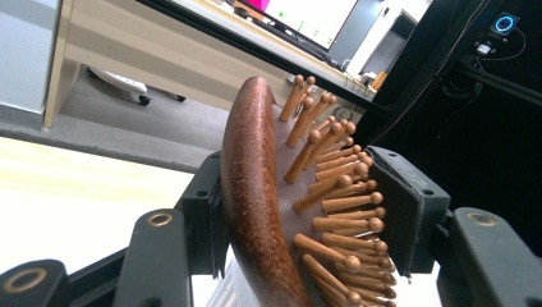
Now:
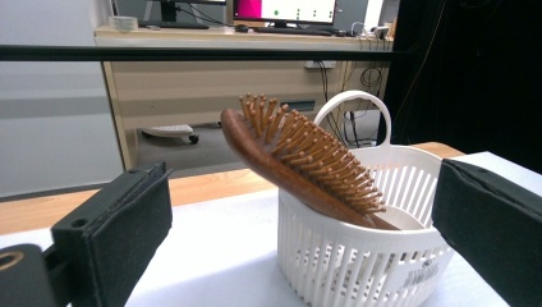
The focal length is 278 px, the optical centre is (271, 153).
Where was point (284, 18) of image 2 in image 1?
[286, 23]
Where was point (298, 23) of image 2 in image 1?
[297, 34]
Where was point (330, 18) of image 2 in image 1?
[328, 45]
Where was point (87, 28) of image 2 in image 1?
out of view
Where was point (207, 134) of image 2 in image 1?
[161, 101]
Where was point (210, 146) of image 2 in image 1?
[159, 115]
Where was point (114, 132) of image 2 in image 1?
[49, 54]
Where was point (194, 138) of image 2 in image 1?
[145, 100]
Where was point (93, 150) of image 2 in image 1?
[12, 63]
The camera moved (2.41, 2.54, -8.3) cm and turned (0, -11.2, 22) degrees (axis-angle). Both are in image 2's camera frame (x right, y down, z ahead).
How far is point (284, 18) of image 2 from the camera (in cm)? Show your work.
Same point in image 1: (286, 23)
Lens distortion: small
Without the rotation = (286, 23) rotated by (0, 11.2, -22) degrees = (289, 15)
Parallax in x = 289 − 284 = 5 px, too small to triangulate
Depth by eye ≈ 161.6 cm
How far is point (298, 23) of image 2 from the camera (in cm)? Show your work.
Same point in image 1: (297, 34)
Lens distortion: small
Without the rotation = (297, 34) rotated by (0, 11.2, -22) degrees = (304, 20)
Parallax in x = 304 − 298 = 6 px, too small to triangulate
Depth by eye ≈ 164.6 cm
